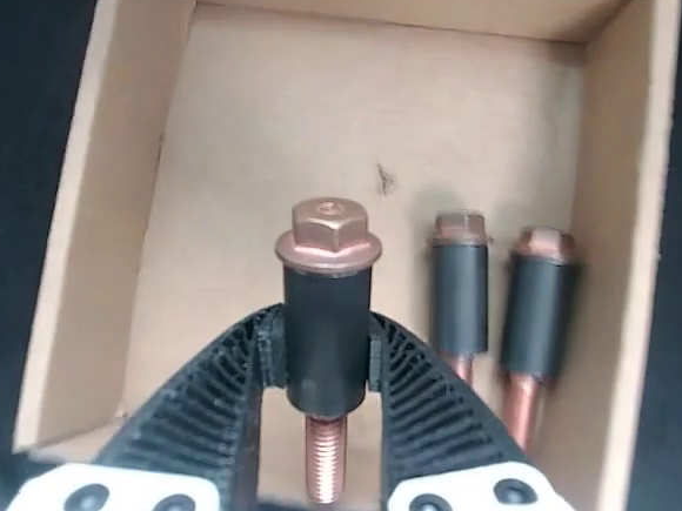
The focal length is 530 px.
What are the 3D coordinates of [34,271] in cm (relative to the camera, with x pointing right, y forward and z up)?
(-11.2, 19.6, -0.6)

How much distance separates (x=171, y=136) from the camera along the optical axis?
7.28 inches

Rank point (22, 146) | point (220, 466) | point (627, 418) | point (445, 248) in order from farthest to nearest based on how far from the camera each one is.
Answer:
1. point (22, 146)
2. point (445, 248)
3. point (627, 418)
4. point (220, 466)

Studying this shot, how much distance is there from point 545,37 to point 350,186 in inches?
3.18

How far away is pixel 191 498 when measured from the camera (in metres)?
0.074

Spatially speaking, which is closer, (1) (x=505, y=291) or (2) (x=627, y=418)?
(2) (x=627, y=418)

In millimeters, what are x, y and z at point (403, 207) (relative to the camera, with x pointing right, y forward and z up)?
(21, 177, 16)

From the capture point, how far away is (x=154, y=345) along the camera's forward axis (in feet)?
0.587

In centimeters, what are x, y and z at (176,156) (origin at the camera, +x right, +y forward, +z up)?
(-5.7, 18.4, 3.4)

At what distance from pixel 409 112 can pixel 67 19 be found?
0.455 ft

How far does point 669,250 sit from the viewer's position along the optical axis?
6.90 inches

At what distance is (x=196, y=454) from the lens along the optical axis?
0.084m

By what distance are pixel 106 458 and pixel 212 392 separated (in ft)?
0.066

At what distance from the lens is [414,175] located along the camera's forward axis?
177 mm

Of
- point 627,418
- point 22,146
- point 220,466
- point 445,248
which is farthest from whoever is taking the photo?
point 22,146

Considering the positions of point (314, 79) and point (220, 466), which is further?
point (314, 79)

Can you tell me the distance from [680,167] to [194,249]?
16.3cm

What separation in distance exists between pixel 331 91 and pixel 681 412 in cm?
15.5

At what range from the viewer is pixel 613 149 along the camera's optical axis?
0.154 m

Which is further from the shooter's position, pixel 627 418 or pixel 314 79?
pixel 314 79

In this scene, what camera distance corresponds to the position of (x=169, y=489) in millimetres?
75

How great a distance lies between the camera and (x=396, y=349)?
11.5 centimetres

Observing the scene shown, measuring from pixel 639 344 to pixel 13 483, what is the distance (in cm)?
21.0
